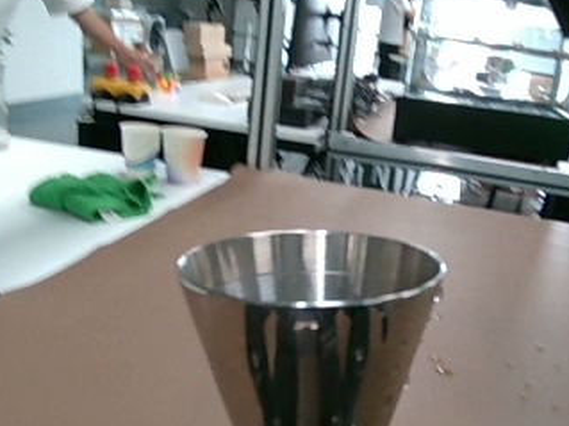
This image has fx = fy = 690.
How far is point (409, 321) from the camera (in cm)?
11.4
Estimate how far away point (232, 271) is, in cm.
13.6
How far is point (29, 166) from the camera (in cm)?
117.0
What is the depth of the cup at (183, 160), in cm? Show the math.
Physical size ≈ 9.3 cm
Opposite edges: (183, 127), (183, 182)
Size in the image = 182 − 127 = 55 px
Depth = focal length × physical size ÷ size in the image = 690 × 9.3 ÷ 55 = 116.7 cm
